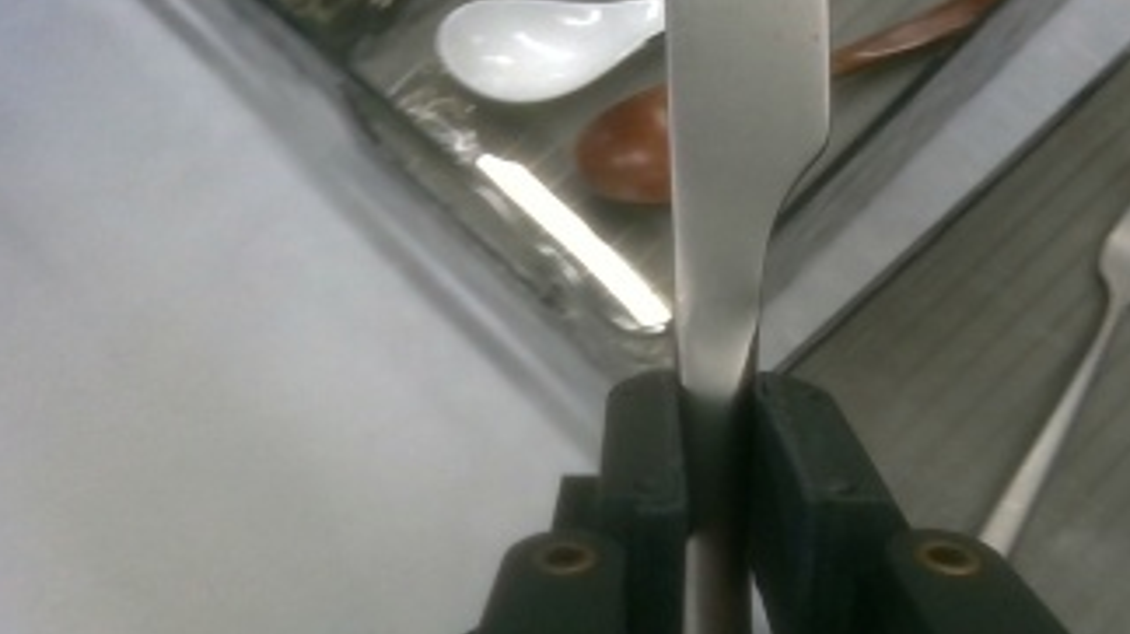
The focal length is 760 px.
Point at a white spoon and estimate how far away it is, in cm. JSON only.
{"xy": [526, 47], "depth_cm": 25.0}
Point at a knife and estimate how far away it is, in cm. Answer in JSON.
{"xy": [746, 5], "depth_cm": 8.4}
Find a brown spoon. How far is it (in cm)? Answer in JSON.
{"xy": [624, 162], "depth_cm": 23.3}
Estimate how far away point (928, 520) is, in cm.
22.8
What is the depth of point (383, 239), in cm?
25.6
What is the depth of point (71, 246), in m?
0.258
